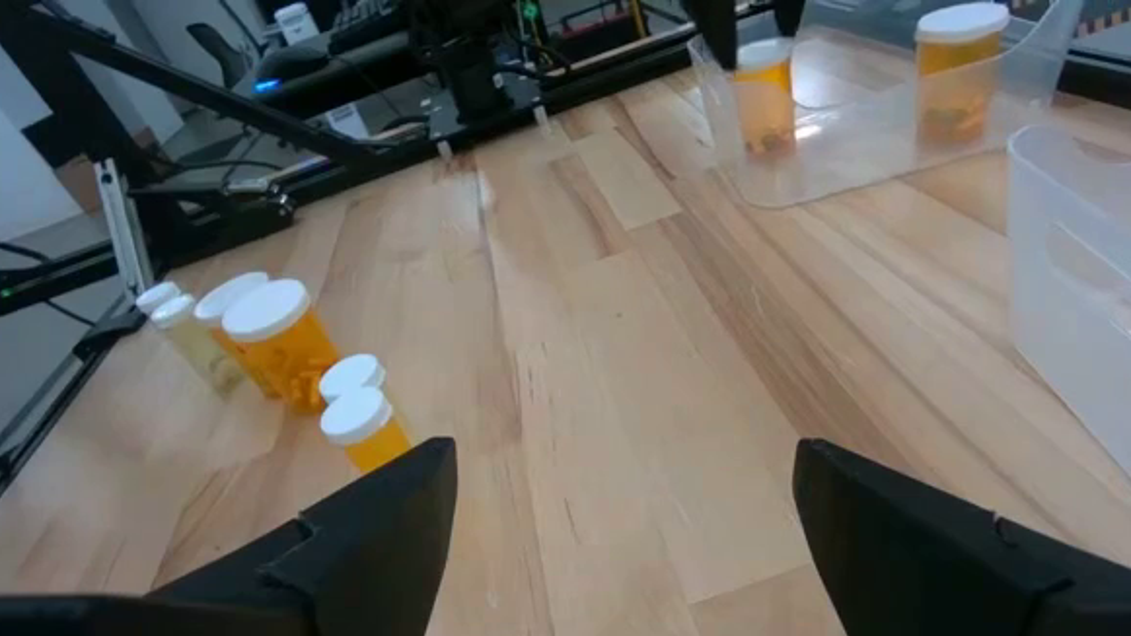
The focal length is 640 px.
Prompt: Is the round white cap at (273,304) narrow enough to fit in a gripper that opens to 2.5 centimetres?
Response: No.

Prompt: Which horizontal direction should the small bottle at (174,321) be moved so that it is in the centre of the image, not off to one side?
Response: Right.

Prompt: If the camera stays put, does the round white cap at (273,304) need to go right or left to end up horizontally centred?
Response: Right.

